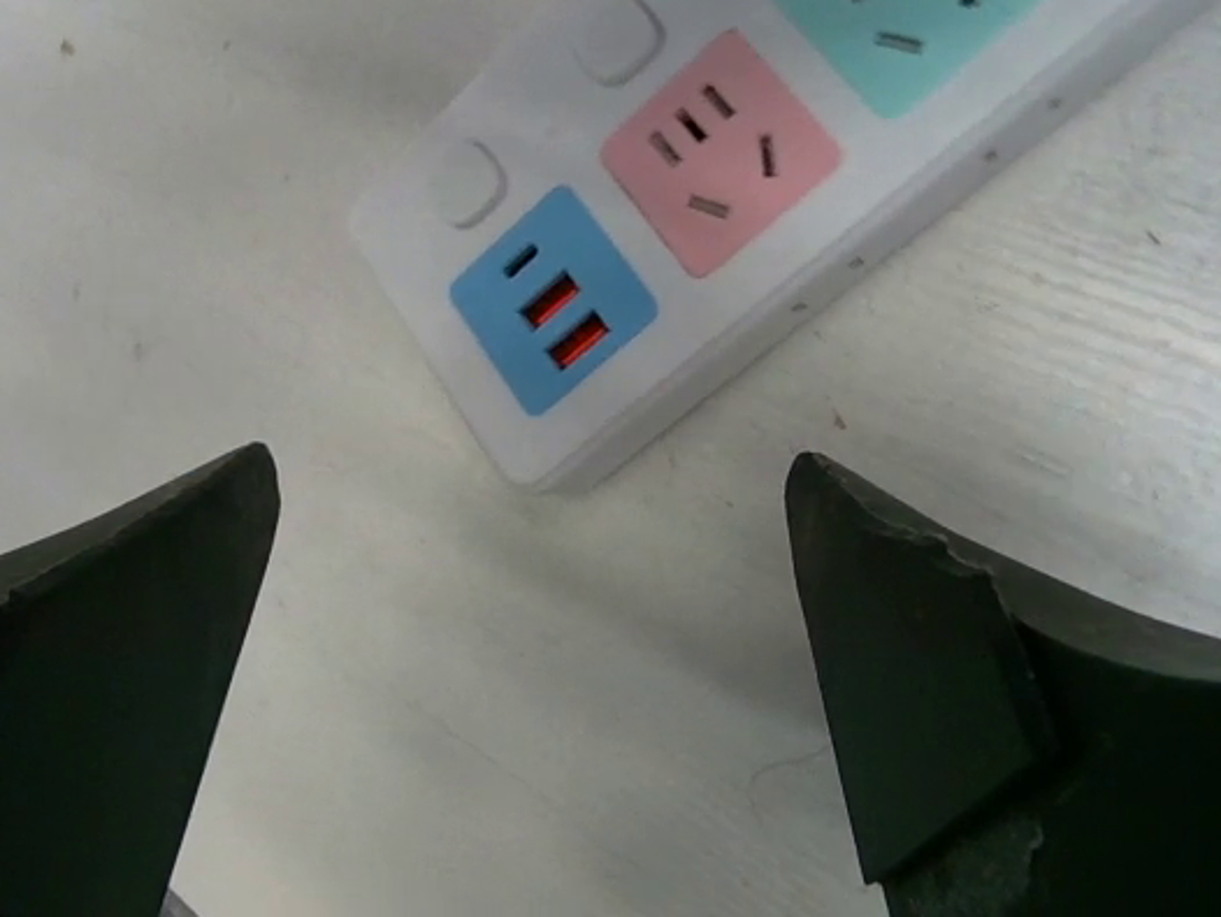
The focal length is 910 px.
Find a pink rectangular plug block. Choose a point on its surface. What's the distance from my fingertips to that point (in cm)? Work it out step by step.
Where the fingertips would meet: at (528, 475), depth ~ 14.9 cm
Pink rectangular plug block: at (723, 152), depth ~ 16.6 cm
Ahead = object depth - fingertip depth = 16.6 - 14.9 = 1.7 cm
Right of the fingertips ~ 3.5 cm
Down from the fingertips ~ -5.7 cm
Straight-line distance = sqrt(ahead**2 + right**2 + down**2) = sqrt(1.7**2 + 3.5**2 + (-5.7)**2) = 6.9 cm
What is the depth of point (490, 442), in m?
0.184
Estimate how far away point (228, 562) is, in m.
0.130
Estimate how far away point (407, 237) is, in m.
0.194
